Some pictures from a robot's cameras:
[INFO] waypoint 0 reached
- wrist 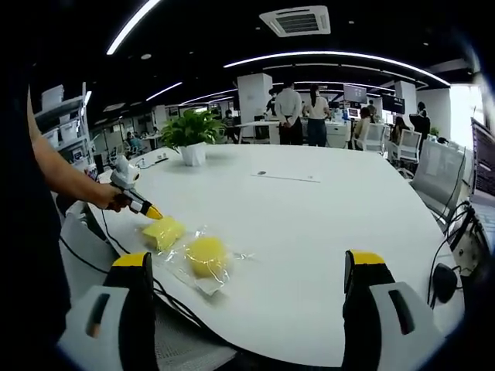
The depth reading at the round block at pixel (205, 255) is 265 mm.
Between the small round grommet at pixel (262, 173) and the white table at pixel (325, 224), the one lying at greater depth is the small round grommet.
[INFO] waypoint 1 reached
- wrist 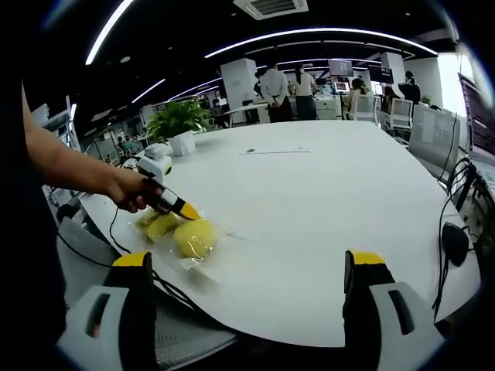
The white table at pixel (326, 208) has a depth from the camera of 306 mm.
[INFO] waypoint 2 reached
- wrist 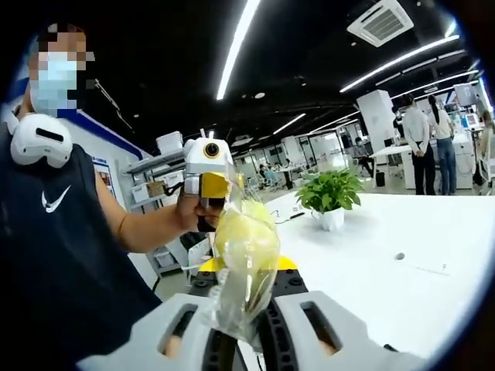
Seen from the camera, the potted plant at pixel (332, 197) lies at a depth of 712 mm.
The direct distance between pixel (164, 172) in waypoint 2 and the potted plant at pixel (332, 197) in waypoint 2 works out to 3414 mm.
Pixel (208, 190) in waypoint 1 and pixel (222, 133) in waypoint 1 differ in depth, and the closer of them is pixel (208, 190) in waypoint 1.
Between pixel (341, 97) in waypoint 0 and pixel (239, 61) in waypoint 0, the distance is 5041 mm.
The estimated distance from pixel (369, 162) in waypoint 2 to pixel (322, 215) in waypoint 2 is 4514 mm.
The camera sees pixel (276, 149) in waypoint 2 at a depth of 5680 mm.
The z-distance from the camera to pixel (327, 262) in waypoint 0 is 262 mm.
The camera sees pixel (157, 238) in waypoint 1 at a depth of 325 mm.
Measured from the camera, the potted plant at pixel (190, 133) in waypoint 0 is 802 mm away.
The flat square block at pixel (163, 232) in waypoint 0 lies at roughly 332 mm from the camera.
